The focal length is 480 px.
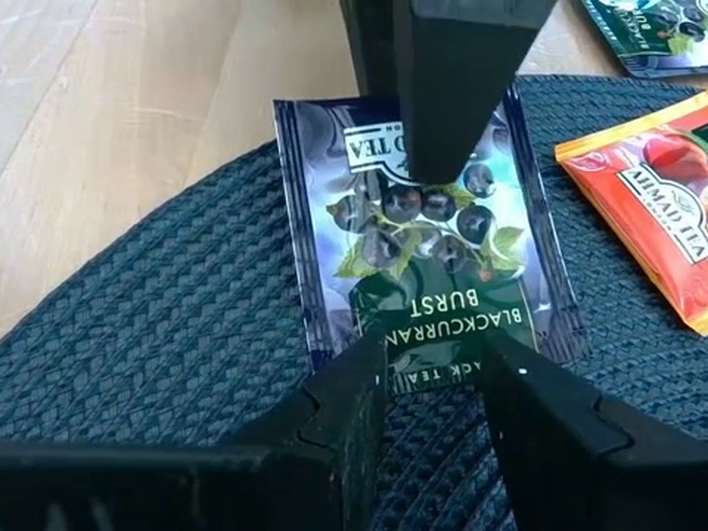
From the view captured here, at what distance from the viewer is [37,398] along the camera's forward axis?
0.310 ft

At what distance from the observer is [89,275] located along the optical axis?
10.6 cm

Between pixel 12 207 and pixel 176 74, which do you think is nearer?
pixel 12 207

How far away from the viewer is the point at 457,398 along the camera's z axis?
0.101 metres

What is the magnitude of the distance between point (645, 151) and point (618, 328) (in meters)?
0.056

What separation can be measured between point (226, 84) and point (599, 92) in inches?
4.44

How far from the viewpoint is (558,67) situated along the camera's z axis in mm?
153

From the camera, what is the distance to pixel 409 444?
9.6 cm

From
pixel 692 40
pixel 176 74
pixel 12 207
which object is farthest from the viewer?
pixel 692 40

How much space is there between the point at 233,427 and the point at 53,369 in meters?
0.038

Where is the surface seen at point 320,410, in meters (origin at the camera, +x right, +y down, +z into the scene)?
(-0.005, 0.021, 0.068)

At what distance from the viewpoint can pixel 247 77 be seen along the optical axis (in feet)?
0.459

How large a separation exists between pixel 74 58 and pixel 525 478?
0.507 ft

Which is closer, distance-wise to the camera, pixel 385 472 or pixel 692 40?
pixel 385 472

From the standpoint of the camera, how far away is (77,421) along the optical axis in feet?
0.306

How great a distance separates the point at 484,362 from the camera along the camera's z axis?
0.093 m

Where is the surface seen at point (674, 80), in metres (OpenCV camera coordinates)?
(0.108, -0.062, 0.154)
